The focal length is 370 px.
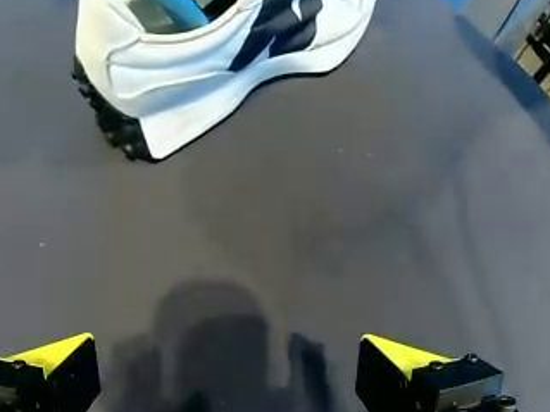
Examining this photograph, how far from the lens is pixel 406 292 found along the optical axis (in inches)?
8.93

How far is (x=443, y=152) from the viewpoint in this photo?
275 mm

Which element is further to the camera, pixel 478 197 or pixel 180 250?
pixel 478 197

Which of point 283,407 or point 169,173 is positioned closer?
point 283,407

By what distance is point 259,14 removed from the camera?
199 mm

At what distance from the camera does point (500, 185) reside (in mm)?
271

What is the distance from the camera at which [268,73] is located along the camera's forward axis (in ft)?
0.86

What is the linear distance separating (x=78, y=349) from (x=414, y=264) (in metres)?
0.21

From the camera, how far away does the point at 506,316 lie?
0.747 ft

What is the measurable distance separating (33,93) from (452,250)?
1.184 feet

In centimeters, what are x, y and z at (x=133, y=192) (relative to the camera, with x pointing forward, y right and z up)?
(23.1, -9.4, 0.9)

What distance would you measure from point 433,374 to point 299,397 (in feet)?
0.48

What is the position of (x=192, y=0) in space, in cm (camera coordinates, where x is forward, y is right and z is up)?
(16.9, -4.1, 11.0)

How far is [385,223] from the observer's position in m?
0.24

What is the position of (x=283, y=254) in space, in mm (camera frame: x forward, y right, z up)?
(227, 6, -30)

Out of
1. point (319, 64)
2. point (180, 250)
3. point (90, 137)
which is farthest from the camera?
point (319, 64)

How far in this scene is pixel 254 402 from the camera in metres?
0.19

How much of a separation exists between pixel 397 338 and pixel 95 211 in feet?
0.70

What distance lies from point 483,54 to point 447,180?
19.7cm

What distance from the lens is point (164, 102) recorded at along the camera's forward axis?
211 mm

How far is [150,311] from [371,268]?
0.14 metres

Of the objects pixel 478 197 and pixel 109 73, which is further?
pixel 478 197

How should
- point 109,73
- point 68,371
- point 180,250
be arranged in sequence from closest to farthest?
point 68,371
point 109,73
point 180,250
